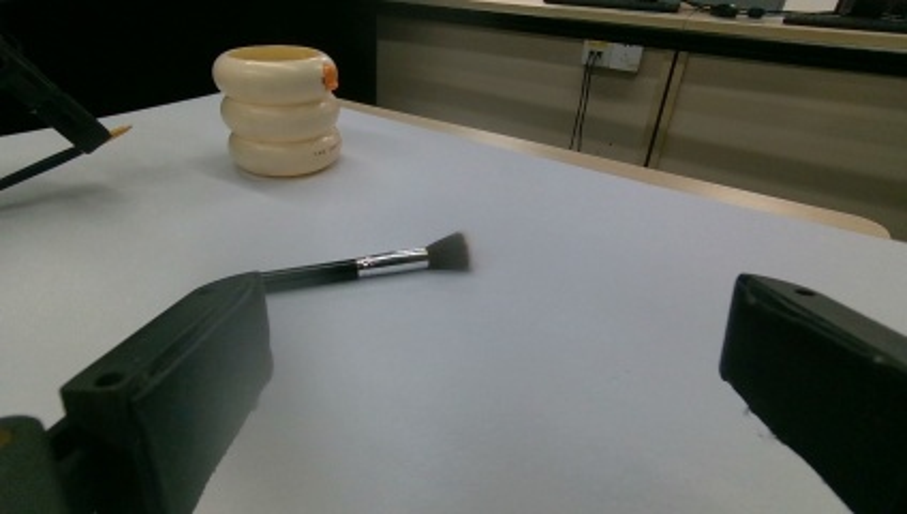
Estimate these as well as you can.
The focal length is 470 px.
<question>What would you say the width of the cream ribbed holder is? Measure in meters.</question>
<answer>0.097 m</answer>
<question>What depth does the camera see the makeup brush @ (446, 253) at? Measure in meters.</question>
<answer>0.303 m</answer>
